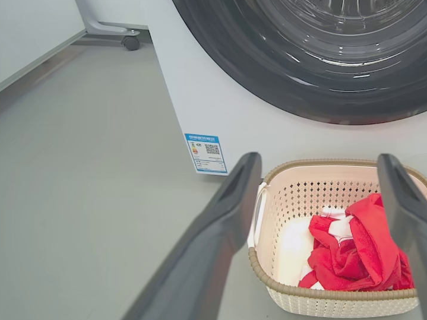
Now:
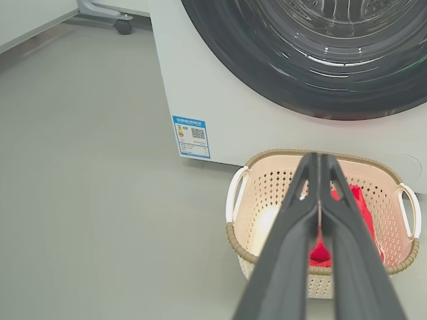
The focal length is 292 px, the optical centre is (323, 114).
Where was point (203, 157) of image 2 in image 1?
[220, 172]
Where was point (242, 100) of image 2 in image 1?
[253, 110]
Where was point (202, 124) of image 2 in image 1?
[215, 139]
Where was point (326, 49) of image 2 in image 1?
[341, 49]
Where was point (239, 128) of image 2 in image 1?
[253, 140]
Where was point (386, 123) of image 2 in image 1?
[411, 122]
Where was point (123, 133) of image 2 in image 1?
[139, 153]
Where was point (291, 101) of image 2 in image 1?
[306, 108]
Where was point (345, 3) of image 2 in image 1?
out of view
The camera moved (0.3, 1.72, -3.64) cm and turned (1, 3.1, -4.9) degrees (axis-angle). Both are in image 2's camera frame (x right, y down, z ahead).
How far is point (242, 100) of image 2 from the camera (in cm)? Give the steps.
Same point in image 1: (253, 110)
Lens distortion: small
With the camera's turn undone = (253, 110) rotated by (-1, -3.1, 4.9) degrees = (236, 108)
Disparity in y = 108 - 100 = 8 px, too small to triangulate
Depth by eye ≈ 52.0 cm
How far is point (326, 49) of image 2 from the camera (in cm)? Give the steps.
Same point in image 1: (341, 49)
Lens distortion: small
With the camera's turn undone = (341, 49) rotated by (-1, -3.1, 4.9) degrees = (330, 56)
Disparity in y = 56 - 49 = 7 px, too small to triangulate
Depth by eye ≈ 48.0 cm
